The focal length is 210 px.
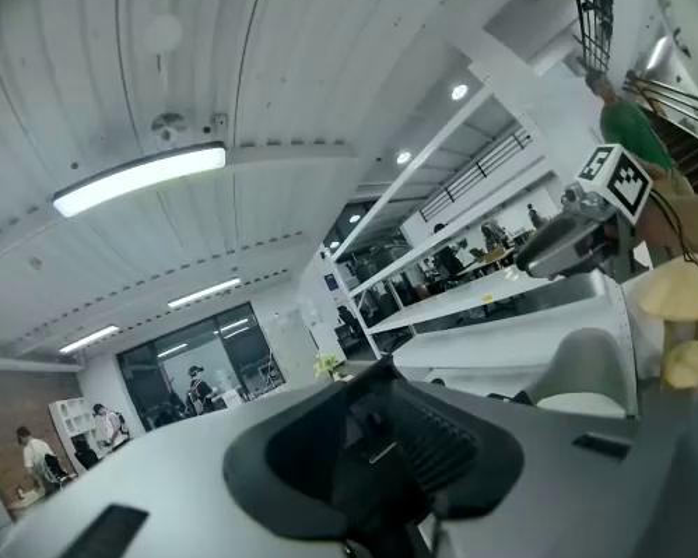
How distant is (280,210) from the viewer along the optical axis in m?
2.817

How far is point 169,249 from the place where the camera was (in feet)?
7.398

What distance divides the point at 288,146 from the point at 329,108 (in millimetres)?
512

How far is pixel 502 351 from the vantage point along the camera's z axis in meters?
1.154

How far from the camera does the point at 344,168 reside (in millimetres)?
2440

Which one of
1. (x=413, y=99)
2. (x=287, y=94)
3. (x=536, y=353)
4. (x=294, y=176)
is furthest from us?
(x=294, y=176)

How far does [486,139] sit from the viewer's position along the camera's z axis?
107.6 centimetres

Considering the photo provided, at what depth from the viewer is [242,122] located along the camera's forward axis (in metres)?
1.351

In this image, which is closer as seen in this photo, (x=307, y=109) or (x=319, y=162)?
(x=307, y=109)

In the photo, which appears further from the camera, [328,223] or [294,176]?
[328,223]

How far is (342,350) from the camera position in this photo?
493.0 centimetres

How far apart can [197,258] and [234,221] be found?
922mm

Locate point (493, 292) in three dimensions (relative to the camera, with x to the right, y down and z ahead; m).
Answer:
(0.751, 0.073, 0.965)

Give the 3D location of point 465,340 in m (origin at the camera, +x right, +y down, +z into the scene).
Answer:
(0.994, 0.533, 1.627)

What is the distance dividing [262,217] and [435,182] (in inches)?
88.92

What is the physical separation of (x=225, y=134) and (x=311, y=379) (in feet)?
15.078

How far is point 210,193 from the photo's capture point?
73.77 inches
